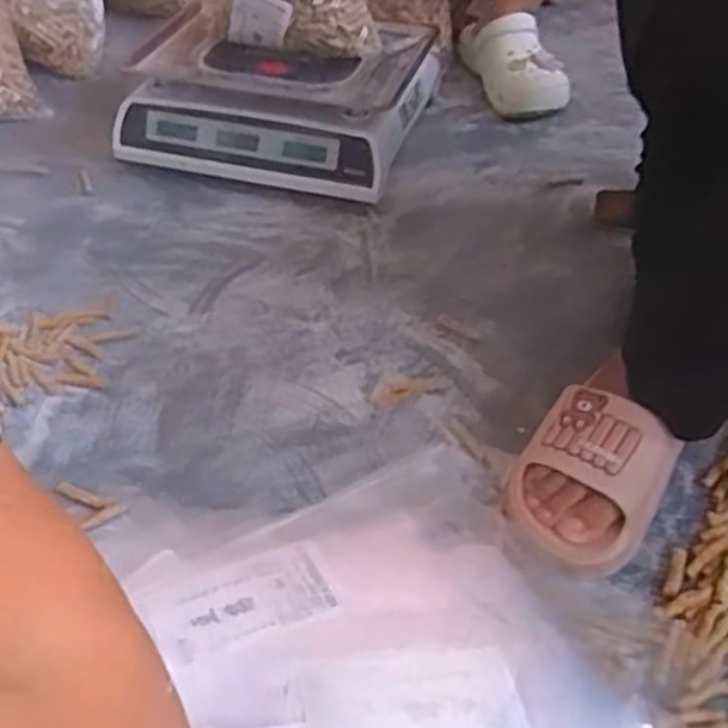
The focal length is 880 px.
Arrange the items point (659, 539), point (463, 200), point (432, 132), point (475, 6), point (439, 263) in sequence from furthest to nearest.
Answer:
point (475, 6) > point (432, 132) > point (463, 200) > point (439, 263) > point (659, 539)

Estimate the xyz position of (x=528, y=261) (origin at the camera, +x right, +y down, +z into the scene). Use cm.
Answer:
(17.8, -11.1, 97.7)

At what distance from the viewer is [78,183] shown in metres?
1.077

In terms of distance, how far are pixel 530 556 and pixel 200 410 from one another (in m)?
0.313

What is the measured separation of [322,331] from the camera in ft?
2.859

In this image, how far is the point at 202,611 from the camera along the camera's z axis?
583 mm

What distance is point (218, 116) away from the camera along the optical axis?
1.041 meters

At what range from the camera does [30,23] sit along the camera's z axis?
1.287 metres

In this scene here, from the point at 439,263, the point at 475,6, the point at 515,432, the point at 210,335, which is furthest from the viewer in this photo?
the point at 475,6

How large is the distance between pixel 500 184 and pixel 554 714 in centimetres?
72.2

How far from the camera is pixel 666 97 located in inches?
29.16

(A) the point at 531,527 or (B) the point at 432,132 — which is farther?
(B) the point at 432,132

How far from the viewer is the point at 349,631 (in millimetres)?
572

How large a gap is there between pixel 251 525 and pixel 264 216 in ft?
1.553

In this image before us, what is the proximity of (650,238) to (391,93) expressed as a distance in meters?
0.347

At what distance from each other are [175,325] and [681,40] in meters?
0.501

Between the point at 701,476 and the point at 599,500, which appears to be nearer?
the point at 599,500

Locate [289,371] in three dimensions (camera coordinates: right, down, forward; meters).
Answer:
(-0.070, 0.007, 0.824)

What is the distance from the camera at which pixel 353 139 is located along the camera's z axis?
1013 mm

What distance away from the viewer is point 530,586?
2.054 ft

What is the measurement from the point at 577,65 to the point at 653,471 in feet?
2.989

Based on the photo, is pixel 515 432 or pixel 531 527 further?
pixel 515 432

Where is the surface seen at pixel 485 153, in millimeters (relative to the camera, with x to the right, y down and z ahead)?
(156, -271, 1163)
